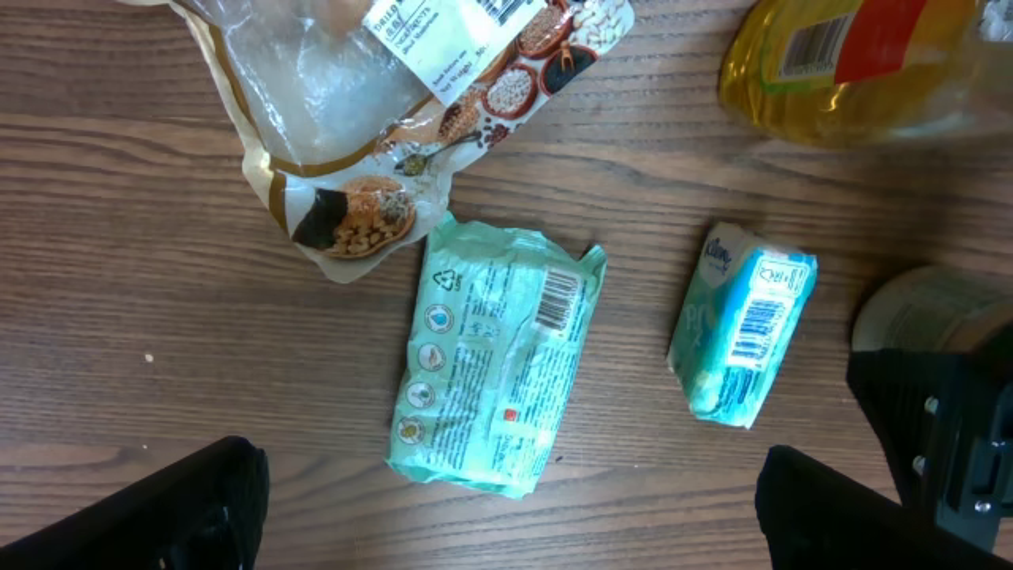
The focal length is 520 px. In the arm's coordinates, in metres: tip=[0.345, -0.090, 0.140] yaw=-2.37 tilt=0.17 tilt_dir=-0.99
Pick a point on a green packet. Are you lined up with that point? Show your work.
Green packet: at (508, 293)
Going straight down, the gripper lands at: (496, 281)
Offset right in the picture ≈ 0.004 m
Offset up in the picture ≈ -0.006 m
Picture right, in the arm's axes = (cos(yaw), sin(yaw)) = (cos(-2.37), sin(-2.37)) = (-0.717, -0.697)
Picture up, in the arm's axes = (-sin(yaw), cos(yaw)) = (0.697, -0.717)
Move = offset right × picture right + offset up × picture up = 0.004 × (-0.717, -0.697) + (-0.006) × (0.697, -0.717) = (-0.007, 0.002) m
Target = tip + move = (0.345, -0.090) + (-0.007, 0.002) = (0.338, -0.088) m
Distance to move = √((-0.007)² + 0.002²) = 0.007 m
Lined up (within 0.02 m)? 0.007 < 0.02, so yes
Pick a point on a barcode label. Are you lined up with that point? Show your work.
Barcode label: at (561, 290)
Going straight down, the gripper lands at: (496, 281)
Offset right in the picture ≈ 0.026 m
Offset up in the picture ≈ -0.005 m
Picture right, in the arm's axes = (cos(yaw), sin(yaw)) = (cos(-2.37), sin(-2.37)) = (-0.717, -0.697)
Picture up, in the arm's axes = (-sin(yaw), cos(yaw)) = (0.697, -0.717)
Move = offset right × picture right + offset up × picture up = 0.026 × (-0.717, -0.697) + (-0.005) × (0.697, -0.717) = (-0.022, -0.015) m
Target = tip + move = (0.345, -0.090) + (-0.022, -0.015) = (0.323, -0.105) m
Distance to move = √((-0.022)² + (-0.015)²) = 0.027 m
Lined up (within 0.02 m)? 0.027 ≥ 0.02, so no
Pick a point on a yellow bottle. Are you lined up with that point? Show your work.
Yellow bottle: at (852, 72)
Going straight down, the gripper lands at: (496, 281)
Offset right in the picture ≈ 0.094 m
Offset up in the picture ≈ 0.076 m
Picture right, in the arm's axes = (cos(yaw), sin(yaw)) = (cos(-2.37), sin(-2.37)) = (-0.717, -0.697)
Picture up, in the arm's axes = (-sin(yaw), cos(yaw)) = (0.697, -0.717)
Move = offset right × picture right + offset up × picture up = 0.094 × (-0.717, -0.697) + 0.076 × (0.697, -0.717) = (-0.014, -0.120) m
Target = tip + move = (0.345, -0.090) + (-0.014, -0.120) = (0.331, -0.210) m
Distance to move = √((-0.014)² + (-0.120)²) = 0.121 m
Lined up (within 0.02 m)? 0.121 ≥ 0.02, so no
